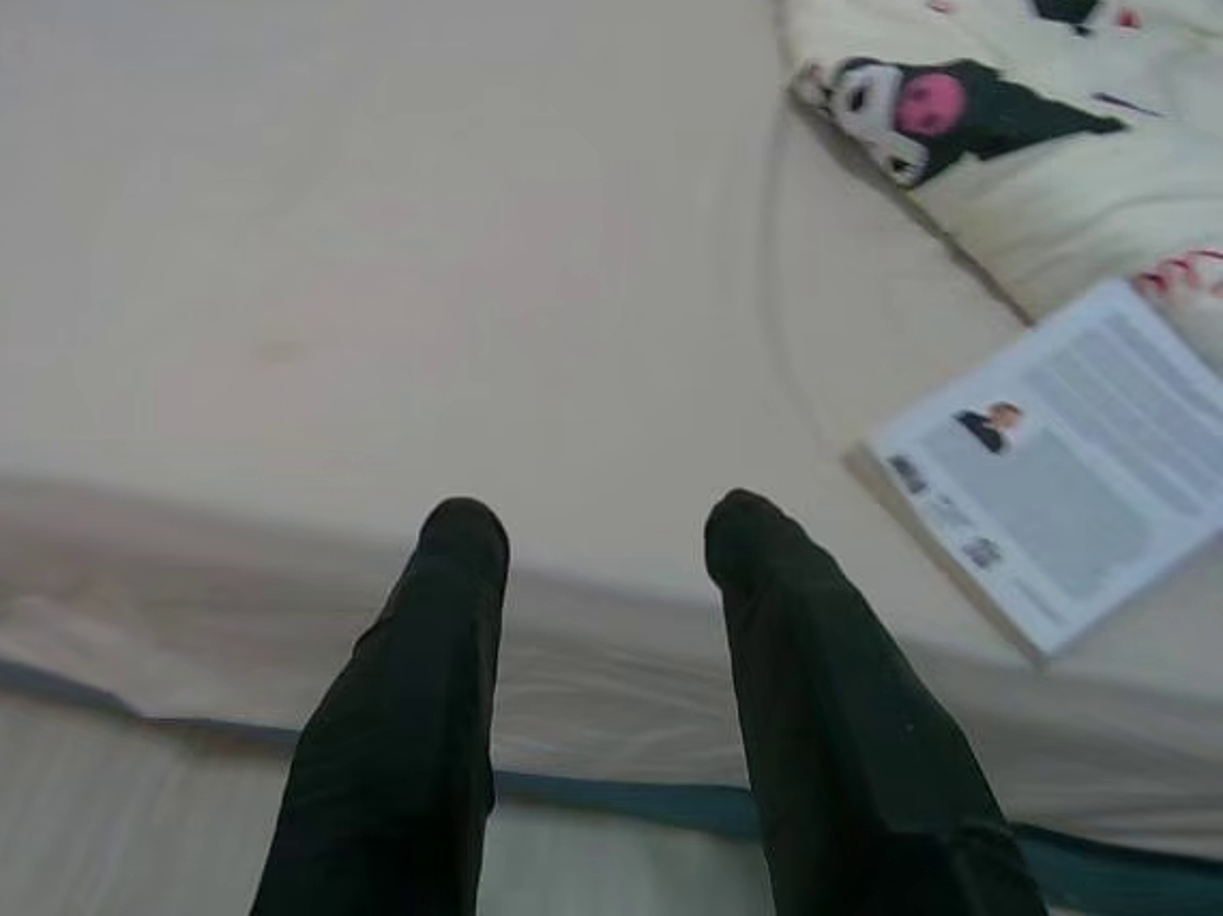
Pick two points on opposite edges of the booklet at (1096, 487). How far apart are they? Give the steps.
True size ≈ 13.9 cm
Edges: (998, 355), (1161, 576)
Size in the image = √((1161 - 998)² + (576 - 355)²) = 275 px
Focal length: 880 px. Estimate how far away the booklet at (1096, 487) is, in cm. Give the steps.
Distance = focal length · true size / size in the image = 880 · 13.9 / 275 = 44.5 cm
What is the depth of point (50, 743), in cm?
78.8
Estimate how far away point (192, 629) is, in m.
0.540
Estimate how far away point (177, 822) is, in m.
0.747
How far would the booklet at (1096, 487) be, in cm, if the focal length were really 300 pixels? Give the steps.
Distance = focal length · true size / size in the image = 300 · 13.9 / 275 = 15.2 cm
